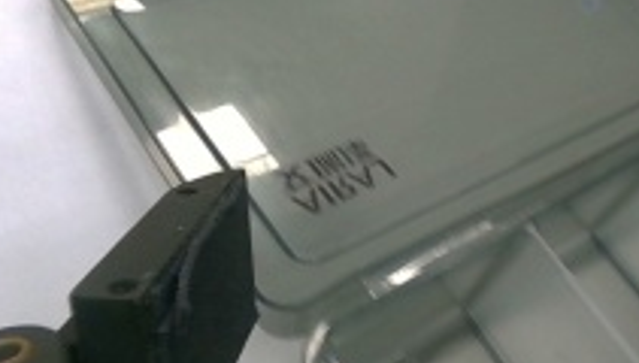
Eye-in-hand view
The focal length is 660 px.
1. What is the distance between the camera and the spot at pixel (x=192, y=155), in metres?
0.177 m.
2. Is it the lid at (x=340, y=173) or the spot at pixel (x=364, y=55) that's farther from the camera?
The spot at pixel (x=364, y=55).
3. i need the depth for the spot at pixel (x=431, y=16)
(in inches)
8.8 in.
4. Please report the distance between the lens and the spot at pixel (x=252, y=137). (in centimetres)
18.4 cm.
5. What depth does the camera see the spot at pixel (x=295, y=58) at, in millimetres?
203 mm.
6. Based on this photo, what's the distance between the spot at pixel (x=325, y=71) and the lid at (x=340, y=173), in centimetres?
3.8 cm.
